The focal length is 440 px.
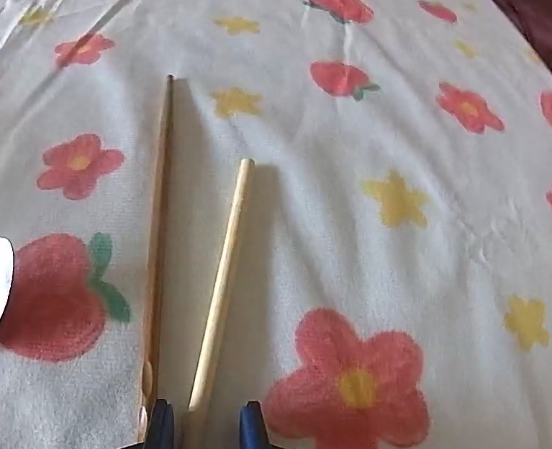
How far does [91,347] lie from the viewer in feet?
0.42

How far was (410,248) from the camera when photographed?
0.17 metres

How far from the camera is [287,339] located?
0.14 metres

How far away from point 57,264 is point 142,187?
1.75 inches

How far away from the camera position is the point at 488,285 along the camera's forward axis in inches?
6.56

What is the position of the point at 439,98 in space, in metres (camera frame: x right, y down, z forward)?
(0.095, -0.075, 0.239)

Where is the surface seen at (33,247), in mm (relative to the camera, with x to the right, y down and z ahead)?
(-88, 6, 144)

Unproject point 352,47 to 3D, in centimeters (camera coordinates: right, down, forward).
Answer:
(4.9, -10.9, 25.5)

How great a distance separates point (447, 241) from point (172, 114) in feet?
0.43

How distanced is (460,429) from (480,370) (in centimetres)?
2.4

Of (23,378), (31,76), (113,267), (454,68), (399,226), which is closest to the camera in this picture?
(23,378)

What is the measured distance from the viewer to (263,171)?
180mm

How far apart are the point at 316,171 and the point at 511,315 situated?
0.327ft

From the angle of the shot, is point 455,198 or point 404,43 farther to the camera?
point 404,43

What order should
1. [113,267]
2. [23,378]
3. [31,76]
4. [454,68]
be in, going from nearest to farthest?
[23,378], [113,267], [31,76], [454,68]

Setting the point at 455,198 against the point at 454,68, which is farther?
the point at 454,68

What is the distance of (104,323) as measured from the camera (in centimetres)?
13.2

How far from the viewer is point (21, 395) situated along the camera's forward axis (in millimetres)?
113

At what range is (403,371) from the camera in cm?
13.9

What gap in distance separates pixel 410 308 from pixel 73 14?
263 mm

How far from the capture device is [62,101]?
19.3cm

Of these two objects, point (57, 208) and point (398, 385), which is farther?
point (57, 208)

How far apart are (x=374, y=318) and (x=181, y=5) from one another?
0.23 metres
